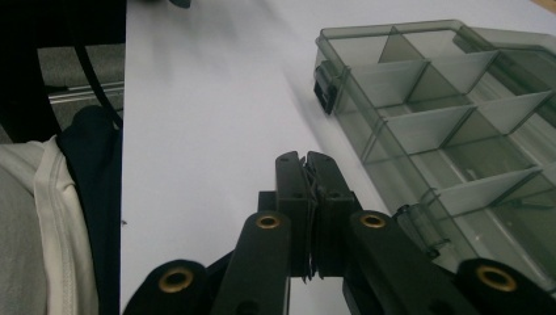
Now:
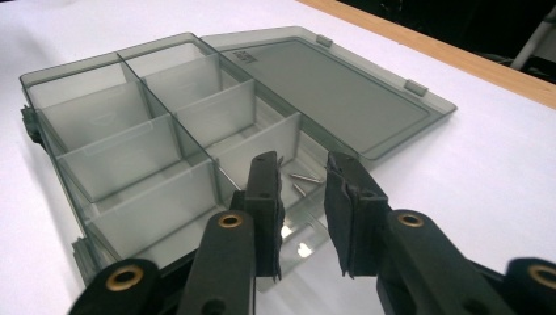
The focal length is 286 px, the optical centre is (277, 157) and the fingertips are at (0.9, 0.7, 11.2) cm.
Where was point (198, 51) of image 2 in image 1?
[455, 41]
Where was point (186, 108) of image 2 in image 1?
[485, 104]
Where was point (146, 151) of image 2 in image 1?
[430, 133]
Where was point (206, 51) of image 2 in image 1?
[477, 44]
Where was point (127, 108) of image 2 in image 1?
[401, 82]
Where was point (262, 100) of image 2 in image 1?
[543, 118]
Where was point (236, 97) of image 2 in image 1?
[517, 107]
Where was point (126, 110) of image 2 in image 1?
[399, 84]
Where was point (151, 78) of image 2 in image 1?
[435, 61]
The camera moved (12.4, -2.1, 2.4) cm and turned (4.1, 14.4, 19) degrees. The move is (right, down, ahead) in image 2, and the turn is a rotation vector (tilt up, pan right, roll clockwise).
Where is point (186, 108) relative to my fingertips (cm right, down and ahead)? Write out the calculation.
Match in image 1: (485, 104)
Lens distortion: small
Corrected for the turn = (485, 104) rotated by (-4.1, -14.4, -19) degrees = (369, 85)
Disparity in x = 369 - 186 = 183 px
Pixels from centre = 369 - 277 = 92 px
Depth = (focal length · move right - pixels from centre · move ahead) / disparity = (286 · 12.4 - 92 · 2.4) / 183 = (3546.4 - 220.8) / 183 = 3325.6 / 183 = 18.2 cm
Right of the camera = (x - centre x) · depth / focal length = (186 - 277) · 18.2 / 286 = -5.8 cm
Down from the camera = (y - centre y) · depth / focal length = (108 - 157) · 18.2 / 286 = -3.1 cm
From the fingertips = (right, down, depth) - fingertips = (-5.8, -3.1, 18.2) - (0.9, 0.7, 11.2) = (-6.7, -3.8, 7.0) cm
Would the fingertips close on that exact spot? no
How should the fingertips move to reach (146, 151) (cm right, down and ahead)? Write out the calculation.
Match in image 1: (430, 133)
Lens distortion: small
Corrected for the turn = (430, 133) rotated by (-4.1, -14.4, -19) degrees = (336, 122)
Disparity in x = 336 - 146 = 190 px
Pixels from centre = 336 - 277 = 59 px
Depth = (focal length · move right - pixels from centre · move ahead) / disparity = (286 · 12.4 - 59 · 2.4) / 190 = (3546.4 - 141.6) / 190 = 3404.8 / 190 = 17.9 cm
Right of the camera = (x - centre x) · depth / focal length = (146 - 277) · 17.9 / 286 = -8.2 cm
Down from the camera = (y - centre y) · depth / focal length = (151 - 157) · 17.9 / 286 = -0.4 cm
From the fingertips = (right, down, depth) - fingertips = (-8.2, -0.4, 17.9) - (0.9, 0.7, 11.2) = (-9.1, -1.1, 6.7) cm
Would the fingertips close on that exact spot? no
